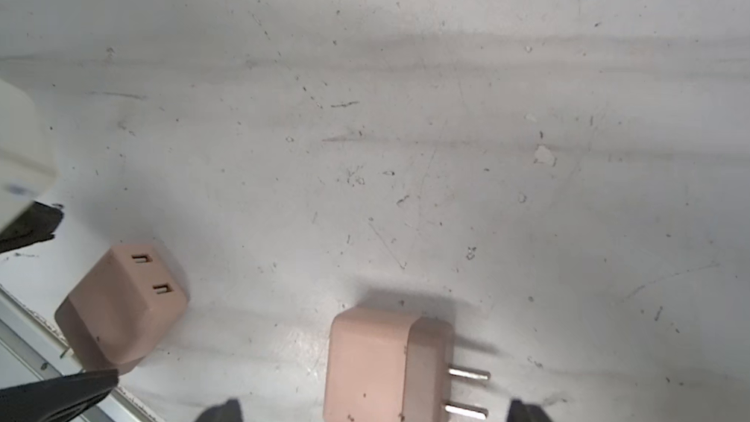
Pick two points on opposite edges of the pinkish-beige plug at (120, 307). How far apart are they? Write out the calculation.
Real size ~ 4.6 cm
Opposite edges: (84, 275), (158, 342)
Size in the image = sqrt((158 - 84)**2 + (342 - 275)**2) = 100 px
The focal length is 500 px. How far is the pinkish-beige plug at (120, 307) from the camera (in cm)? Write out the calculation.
Depth = focal length * real size / size in the image = 500 * 4.6 / 100 = 23.0 cm
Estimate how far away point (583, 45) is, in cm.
20.6
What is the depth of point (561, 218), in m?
0.20
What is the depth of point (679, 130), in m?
0.19
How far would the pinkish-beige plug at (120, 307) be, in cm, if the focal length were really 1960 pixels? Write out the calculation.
Depth = focal length * real size / size in the image = 1960 * 4.6 / 100 = 90.2 cm
